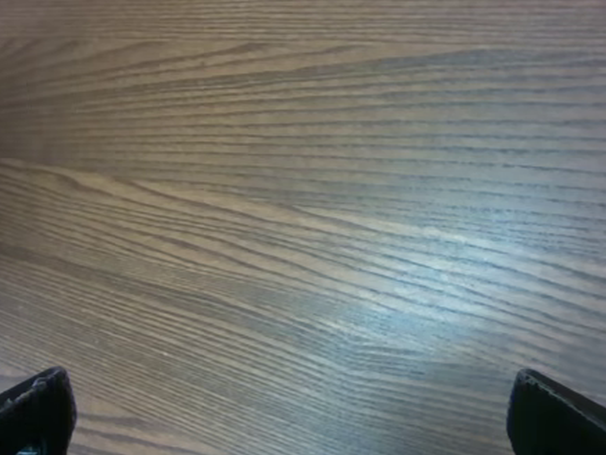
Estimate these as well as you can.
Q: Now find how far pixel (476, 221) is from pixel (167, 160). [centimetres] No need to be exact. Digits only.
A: 22
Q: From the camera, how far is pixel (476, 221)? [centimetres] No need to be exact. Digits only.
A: 27
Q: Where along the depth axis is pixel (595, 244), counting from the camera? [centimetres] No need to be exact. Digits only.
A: 25
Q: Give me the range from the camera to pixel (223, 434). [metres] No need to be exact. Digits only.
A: 0.28
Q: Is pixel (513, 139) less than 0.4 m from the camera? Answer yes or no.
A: yes
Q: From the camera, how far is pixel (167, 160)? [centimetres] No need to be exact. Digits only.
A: 34
